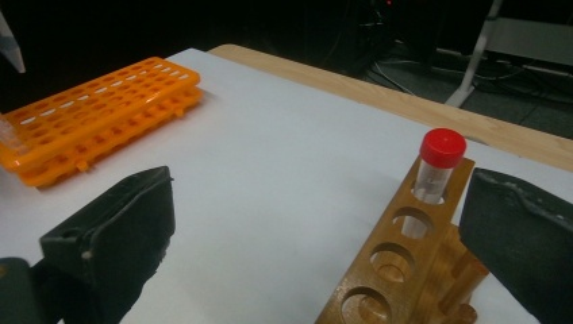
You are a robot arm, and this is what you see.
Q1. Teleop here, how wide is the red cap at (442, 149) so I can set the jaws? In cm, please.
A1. 1.9 cm

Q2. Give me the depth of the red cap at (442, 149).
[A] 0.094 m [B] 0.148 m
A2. [B]

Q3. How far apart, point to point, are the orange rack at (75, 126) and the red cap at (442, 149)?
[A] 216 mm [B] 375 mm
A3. [B]

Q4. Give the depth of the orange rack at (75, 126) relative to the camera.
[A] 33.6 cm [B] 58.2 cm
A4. [A]

